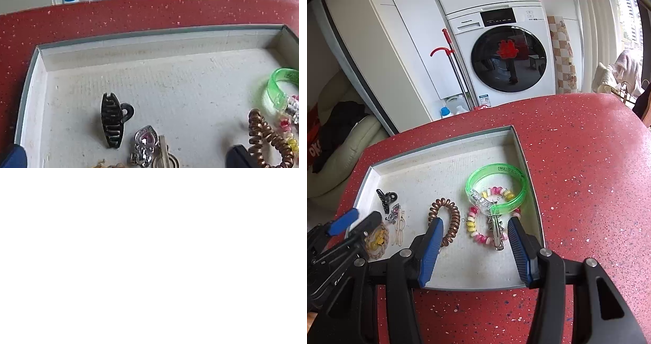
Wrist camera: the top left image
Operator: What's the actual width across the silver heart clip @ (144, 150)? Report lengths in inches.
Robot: 0.7 inches.
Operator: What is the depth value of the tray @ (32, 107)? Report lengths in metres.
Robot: 0.187 metres.
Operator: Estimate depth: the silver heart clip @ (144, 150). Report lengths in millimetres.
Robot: 171 millimetres.
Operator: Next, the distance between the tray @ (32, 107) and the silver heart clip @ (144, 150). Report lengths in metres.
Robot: 0.099 metres.
